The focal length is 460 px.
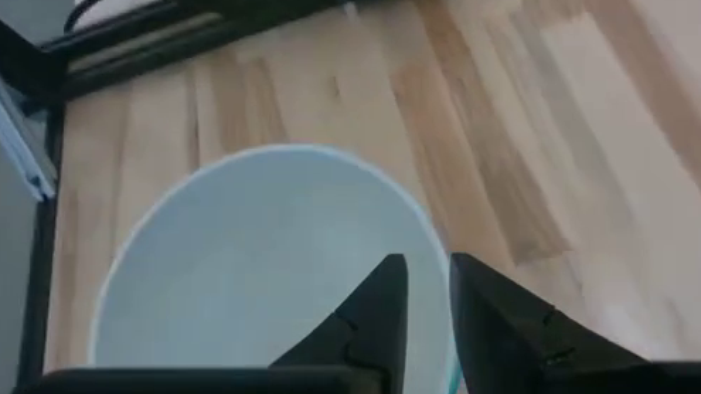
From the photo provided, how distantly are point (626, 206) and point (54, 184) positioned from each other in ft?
1.575

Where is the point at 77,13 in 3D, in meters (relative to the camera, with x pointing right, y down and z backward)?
(-0.293, -0.198, -0.508)

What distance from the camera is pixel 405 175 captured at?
352 mm

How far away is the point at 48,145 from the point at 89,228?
11.2 centimetres

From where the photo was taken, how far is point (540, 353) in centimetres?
6.0

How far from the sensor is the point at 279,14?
1.438 feet

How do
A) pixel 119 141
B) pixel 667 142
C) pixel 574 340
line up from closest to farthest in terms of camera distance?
1. pixel 574 340
2. pixel 667 142
3. pixel 119 141

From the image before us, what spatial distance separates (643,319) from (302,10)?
1.241 ft

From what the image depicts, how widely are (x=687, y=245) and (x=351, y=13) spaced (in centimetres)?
33.4

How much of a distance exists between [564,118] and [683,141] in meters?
0.081

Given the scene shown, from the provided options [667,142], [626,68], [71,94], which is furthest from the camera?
[71,94]

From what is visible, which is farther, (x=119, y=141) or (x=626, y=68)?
(x=119, y=141)

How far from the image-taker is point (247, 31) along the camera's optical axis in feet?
1.475

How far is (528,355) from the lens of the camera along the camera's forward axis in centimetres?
6.1

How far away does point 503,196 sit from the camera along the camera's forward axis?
0.325m

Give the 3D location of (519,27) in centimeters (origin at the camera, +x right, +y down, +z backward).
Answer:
(14.3, -14.4, -37.7)

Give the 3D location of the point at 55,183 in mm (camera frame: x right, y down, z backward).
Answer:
(-272, -13, -442)

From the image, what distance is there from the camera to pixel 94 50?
48.1 centimetres

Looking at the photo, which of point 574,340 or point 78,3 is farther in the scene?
point 78,3

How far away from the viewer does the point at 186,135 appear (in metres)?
0.424

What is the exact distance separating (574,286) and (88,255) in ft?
1.250

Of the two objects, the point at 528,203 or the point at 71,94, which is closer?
the point at 528,203

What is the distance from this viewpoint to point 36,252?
41.4cm
